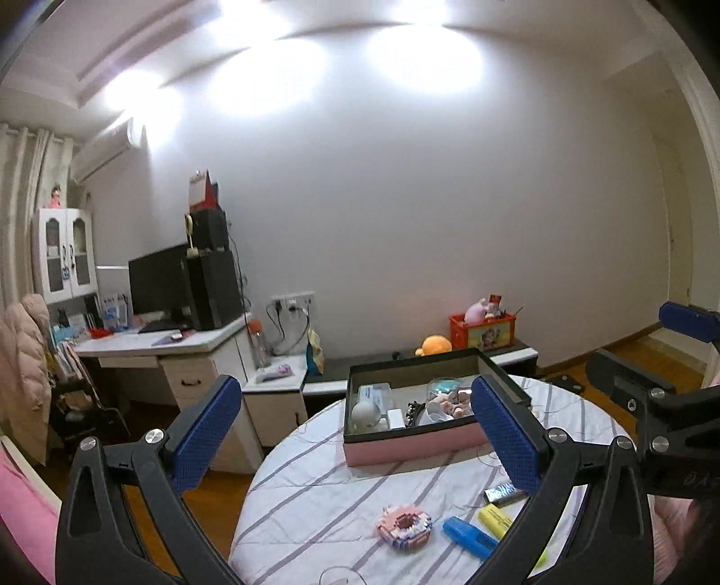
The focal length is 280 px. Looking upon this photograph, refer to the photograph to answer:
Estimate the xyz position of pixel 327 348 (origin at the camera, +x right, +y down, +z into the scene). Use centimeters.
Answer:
(-14.6, 29.1, 154.2)

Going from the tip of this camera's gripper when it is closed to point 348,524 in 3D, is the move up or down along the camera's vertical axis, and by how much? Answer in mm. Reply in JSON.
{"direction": "down", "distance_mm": 221}

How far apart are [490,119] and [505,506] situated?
1848 mm

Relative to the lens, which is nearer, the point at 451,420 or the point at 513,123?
the point at 451,420

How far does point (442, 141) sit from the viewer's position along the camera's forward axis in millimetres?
1341

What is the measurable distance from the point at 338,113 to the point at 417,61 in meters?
0.665

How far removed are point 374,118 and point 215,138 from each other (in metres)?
0.963

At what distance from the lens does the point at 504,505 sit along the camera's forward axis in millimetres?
211

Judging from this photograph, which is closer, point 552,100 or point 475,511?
point 475,511

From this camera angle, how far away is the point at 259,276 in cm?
148.2

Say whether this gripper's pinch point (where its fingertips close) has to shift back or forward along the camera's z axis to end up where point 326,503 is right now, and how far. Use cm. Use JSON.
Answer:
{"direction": "forward", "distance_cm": 13.8}

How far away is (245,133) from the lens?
1.345 metres

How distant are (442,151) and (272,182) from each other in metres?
0.968

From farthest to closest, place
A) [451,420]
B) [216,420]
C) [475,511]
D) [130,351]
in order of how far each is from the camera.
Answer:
[130,351], [451,420], [475,511], [216,420]

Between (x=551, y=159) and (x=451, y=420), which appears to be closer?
(x=451, y=420)

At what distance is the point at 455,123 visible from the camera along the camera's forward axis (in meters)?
1.317

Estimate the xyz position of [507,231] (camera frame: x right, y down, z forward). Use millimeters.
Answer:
(900, -378, 1417)

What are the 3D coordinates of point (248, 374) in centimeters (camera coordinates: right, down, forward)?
(-53.7, 39.8, 130.2)

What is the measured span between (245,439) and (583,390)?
1969 mm

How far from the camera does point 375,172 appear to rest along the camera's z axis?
1380 mm

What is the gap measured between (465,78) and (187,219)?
1.829m

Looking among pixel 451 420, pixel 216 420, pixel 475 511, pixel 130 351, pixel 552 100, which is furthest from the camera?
pixel 552 100

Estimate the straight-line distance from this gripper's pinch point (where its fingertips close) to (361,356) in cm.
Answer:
142.9

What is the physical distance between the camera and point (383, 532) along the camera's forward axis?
205mm

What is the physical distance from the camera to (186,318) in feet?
4.484

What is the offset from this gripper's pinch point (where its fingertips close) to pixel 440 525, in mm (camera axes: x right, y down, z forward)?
(94, 212, 81)

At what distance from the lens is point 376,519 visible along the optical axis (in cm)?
23.7
